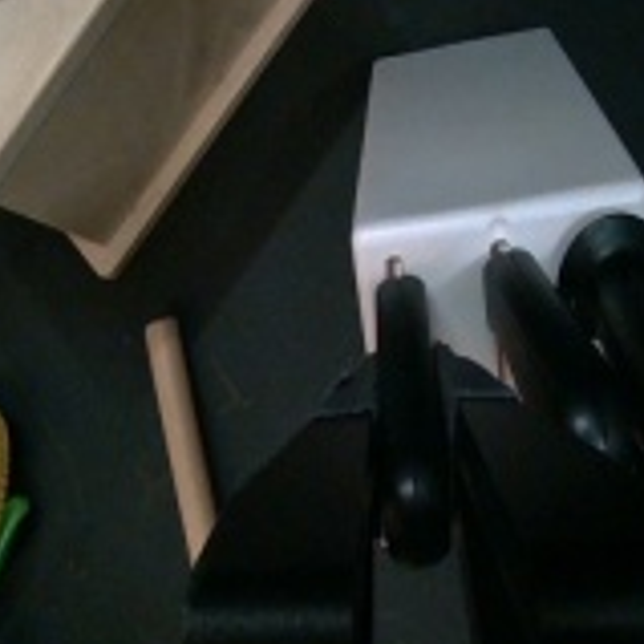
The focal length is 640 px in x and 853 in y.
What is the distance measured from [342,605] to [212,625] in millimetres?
15

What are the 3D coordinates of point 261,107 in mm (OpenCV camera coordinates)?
(-28, -77, 306)

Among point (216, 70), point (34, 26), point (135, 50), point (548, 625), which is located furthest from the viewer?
point (216, 70)

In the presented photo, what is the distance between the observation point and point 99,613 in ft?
0.980

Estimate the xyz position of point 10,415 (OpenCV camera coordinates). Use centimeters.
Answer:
(-14.6, 3.3, 31.1)

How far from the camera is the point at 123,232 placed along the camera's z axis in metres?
0.294

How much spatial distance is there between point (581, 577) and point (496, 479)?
0.065 feet

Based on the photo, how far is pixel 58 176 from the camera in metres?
0.238

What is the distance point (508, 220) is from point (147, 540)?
0.215m

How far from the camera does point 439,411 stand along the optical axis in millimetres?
118

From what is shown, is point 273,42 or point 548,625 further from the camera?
point 273,42

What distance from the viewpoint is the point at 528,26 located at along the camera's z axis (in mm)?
292

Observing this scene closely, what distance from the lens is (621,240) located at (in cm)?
13.7

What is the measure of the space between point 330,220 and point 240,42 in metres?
0.071

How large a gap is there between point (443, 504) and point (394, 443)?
0.011m

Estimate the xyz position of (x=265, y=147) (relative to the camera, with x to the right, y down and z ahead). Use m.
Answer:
(-0.026, -0.062, 0.304)

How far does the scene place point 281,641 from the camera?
0.234 feet

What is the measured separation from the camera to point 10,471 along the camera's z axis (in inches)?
12.15

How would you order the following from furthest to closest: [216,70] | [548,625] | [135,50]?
[216,70] > [135,50] > [548,625]

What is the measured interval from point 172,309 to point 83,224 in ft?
0.168

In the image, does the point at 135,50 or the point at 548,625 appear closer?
the point at 548,625

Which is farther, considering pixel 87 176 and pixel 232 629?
pixel 87 176

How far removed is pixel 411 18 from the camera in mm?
299
